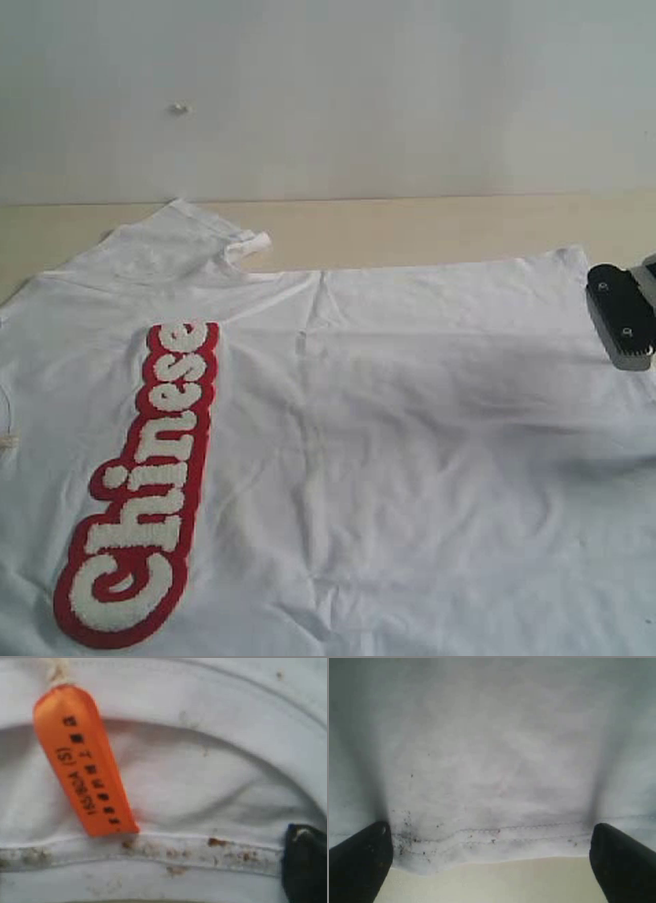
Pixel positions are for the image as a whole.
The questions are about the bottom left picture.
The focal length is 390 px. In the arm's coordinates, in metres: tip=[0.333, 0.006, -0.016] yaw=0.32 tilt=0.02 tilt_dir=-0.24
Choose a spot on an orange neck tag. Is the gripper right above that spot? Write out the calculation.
Orange neck tag: pixel (85, 762)
Where the gripper would land: (137, 851)
Error right in the picture ~ -0.013 m
Error up in the picture ~ 0.036 m
Picture right, in the arm's axes = (cos(yaw), sin(yaw)) = (cos(0.32), sin(0.32)) = (0.949, 0.315)
Picture up, in the arm's axes = (-sin(yaw), cos(yaw)) = (-0.315, 0.949)
Move = error right * picture right + error up * picture up = -0.013 * (0.949, 0.315) + 0.036 * (-0.315, 0.949) = (-0.024, 0.030) m
Target = tip + move = (0.333, 0.006) + (-0.024, 0.030) = (0.309, 0.036) m
Length of the move = sqrt((-0.024)**2 + 0.030**2) = 0.038 m
Lined up (within 0.02 m)? 0.038 >= 0.02, so no
